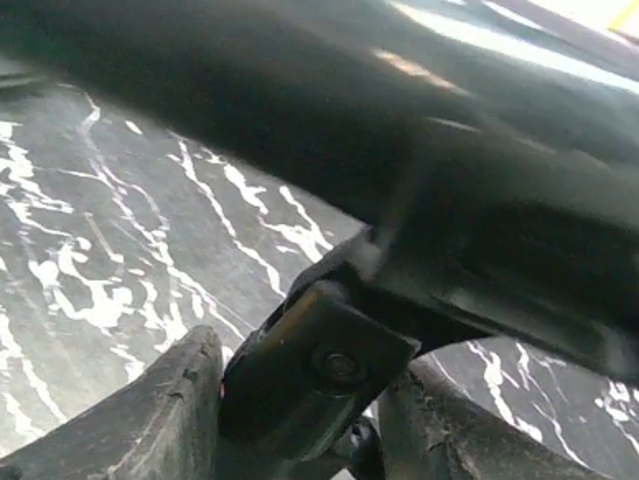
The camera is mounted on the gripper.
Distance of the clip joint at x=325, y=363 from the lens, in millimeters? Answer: Its depth is about 113 mm.
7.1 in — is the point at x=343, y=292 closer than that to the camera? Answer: yes
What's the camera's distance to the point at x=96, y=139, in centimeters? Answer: Around 36.3 cm.
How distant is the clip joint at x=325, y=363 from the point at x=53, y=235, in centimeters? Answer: Best guess: 23.8 cm.
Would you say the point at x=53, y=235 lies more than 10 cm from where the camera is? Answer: yes
